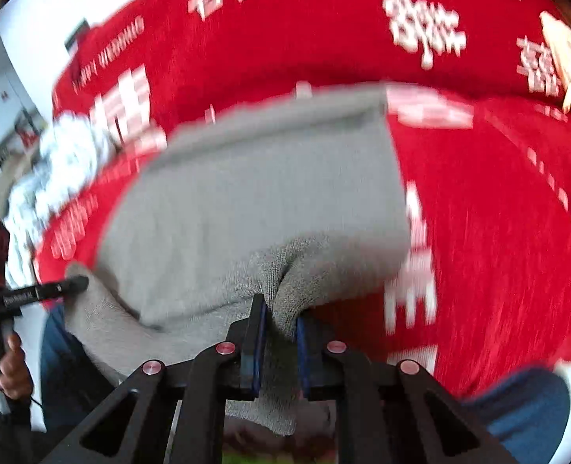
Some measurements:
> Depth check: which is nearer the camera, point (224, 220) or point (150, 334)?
point (150, 334)
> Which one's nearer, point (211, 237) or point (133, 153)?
point (211, 237)
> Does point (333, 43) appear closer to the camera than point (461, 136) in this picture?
Nope
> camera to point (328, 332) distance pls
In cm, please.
9.1
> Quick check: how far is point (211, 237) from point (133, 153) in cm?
65.7
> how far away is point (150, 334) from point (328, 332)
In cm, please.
17.6
